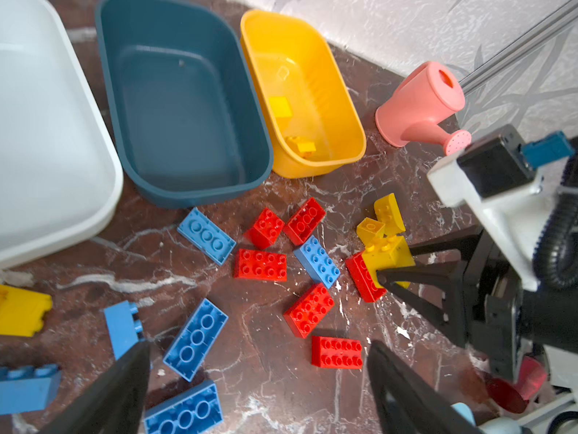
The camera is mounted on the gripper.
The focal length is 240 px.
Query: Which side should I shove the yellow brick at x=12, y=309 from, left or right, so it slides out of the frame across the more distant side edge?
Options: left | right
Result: left
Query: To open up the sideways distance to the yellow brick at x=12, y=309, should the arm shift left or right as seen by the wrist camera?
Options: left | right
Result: right
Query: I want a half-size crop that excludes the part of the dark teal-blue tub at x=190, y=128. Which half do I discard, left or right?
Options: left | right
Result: left
